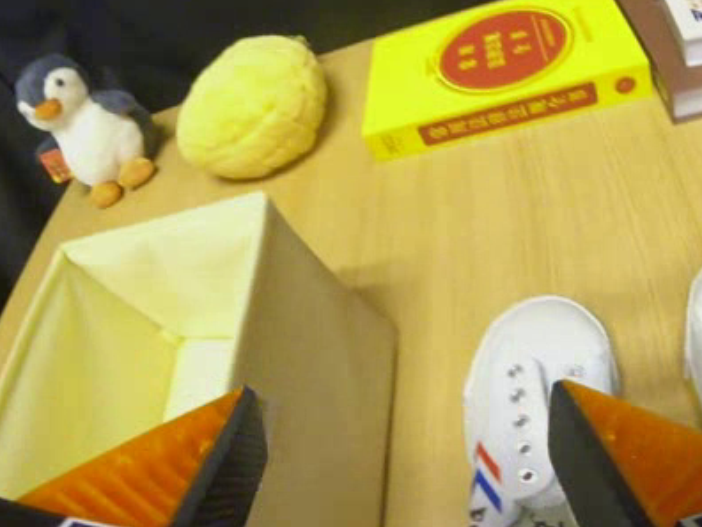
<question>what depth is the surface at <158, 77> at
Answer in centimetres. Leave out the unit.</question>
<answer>99.5</answer>
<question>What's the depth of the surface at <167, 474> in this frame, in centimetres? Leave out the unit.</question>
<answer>11.2</answer>
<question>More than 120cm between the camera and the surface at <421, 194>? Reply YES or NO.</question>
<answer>NO</answer>
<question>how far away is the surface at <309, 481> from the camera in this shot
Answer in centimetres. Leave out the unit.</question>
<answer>27.1</answer>
